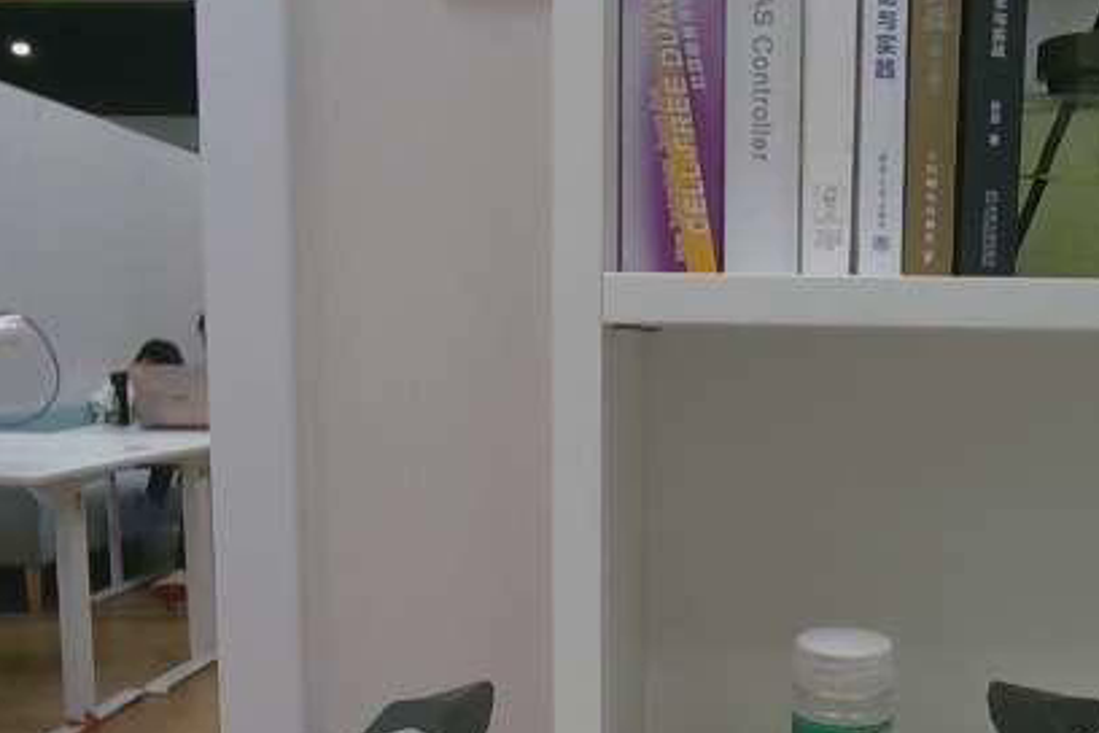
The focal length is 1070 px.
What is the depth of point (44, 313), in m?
4.450
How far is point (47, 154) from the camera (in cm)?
459.4
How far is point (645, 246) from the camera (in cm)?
43.5
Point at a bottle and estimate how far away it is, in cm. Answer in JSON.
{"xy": [841, 666], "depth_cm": 41.2}
